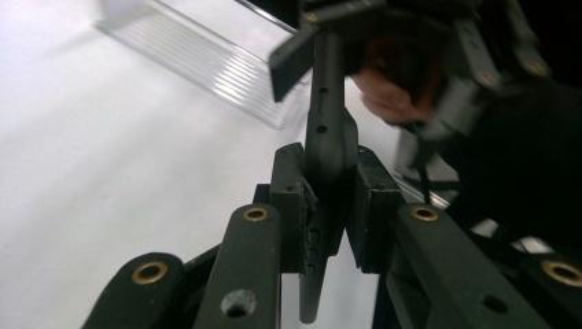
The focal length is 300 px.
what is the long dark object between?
it's between the two black jaws of the gripper.
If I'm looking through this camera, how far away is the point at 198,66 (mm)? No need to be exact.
Close to 367 millimeters.
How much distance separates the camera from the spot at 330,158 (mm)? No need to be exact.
About 86 millimeters from the camera.
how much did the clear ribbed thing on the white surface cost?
the photo can't show what it cost.
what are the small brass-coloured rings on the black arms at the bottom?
metal bushings or eyelets at the joints
